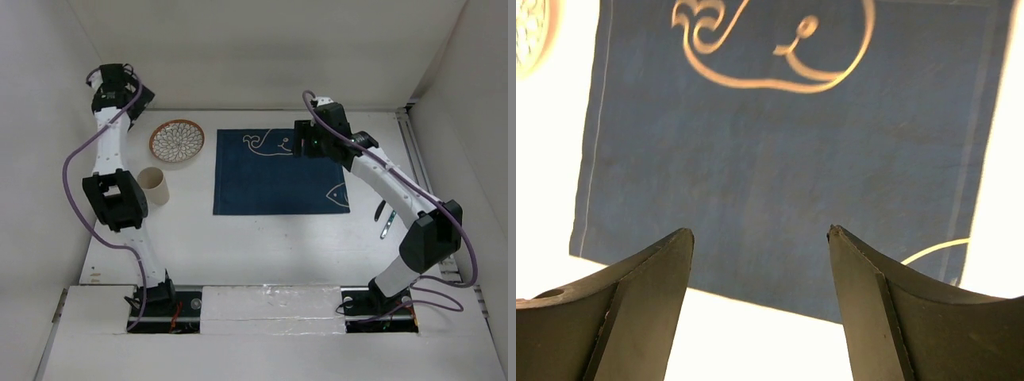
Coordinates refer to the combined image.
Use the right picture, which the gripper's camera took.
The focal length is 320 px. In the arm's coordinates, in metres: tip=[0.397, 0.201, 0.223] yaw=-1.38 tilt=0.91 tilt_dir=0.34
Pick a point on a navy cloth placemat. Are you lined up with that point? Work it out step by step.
Navy cloth placemat: at (777, 158)
Going straight down, the gripper lands at: (801, 215)
Error right in the picture ≈ -0.025 m
Error up in the picture ≈ 0.062 m
Picture right, in the arm's axes = (cos(yaw), sin(yaw)) = (cos(-1.38), sin(-1.38)) = (0.190, -0.982)
Picture up, in the arm's axes = (-sin(yaw), cos(yaw)) = (0.982, 0.190)
Move = error right × picture right + error up × picture up = -0.025 × (0.190, -0.982) + 0.062 × (0.982, 0.190) = (0.056, 0.036) m
Goal = tip + move = (0.397, 0.201) + (0.056, 0.036) = (0.453, 0.237) m
Distance to move = √(0.056² + 0.036²) = 0.067 m
Lined up (within 0.02 m)? 0.067 ≥ 0.02, so no
